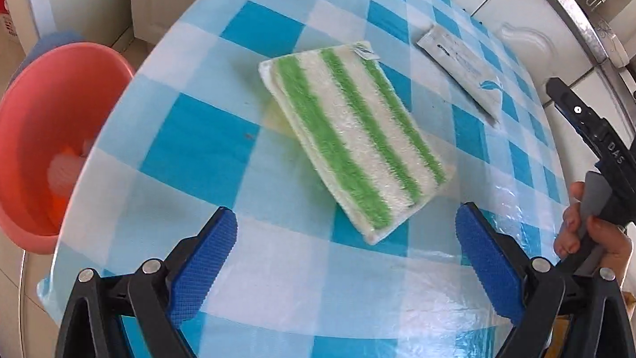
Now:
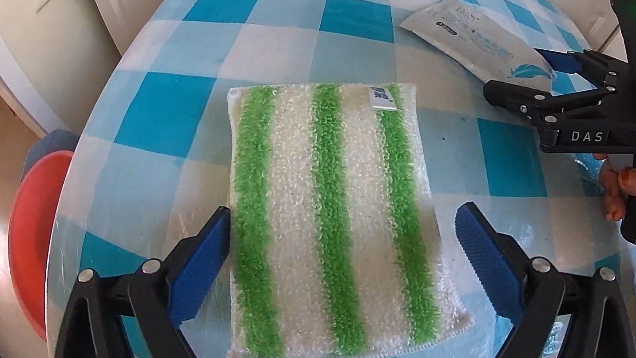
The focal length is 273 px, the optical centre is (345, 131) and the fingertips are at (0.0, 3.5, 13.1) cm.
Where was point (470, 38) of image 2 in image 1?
[455, 58]
